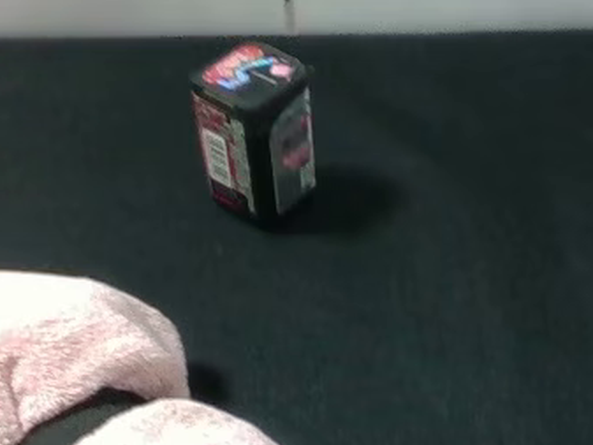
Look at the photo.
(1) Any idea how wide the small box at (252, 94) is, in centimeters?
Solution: 5.4cm
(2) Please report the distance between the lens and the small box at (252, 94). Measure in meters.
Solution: 0.487m
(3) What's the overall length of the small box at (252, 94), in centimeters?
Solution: 8.6cm
